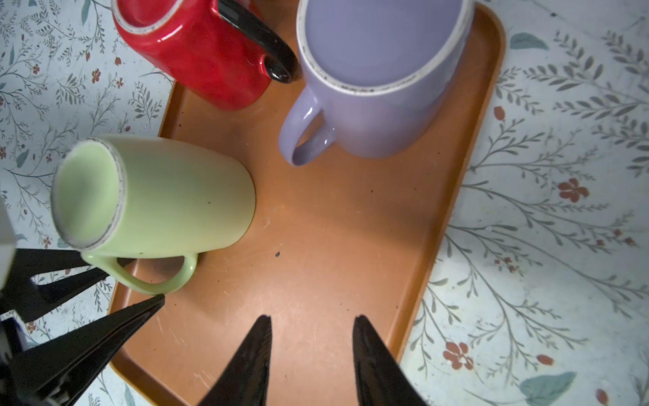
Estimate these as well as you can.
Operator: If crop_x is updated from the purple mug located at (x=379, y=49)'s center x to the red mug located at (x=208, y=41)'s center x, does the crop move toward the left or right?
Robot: Left
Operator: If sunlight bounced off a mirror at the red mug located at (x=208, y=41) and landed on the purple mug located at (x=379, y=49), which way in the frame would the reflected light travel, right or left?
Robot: Right
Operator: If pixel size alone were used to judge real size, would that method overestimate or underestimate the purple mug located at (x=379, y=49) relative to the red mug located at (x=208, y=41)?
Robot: Overestimate
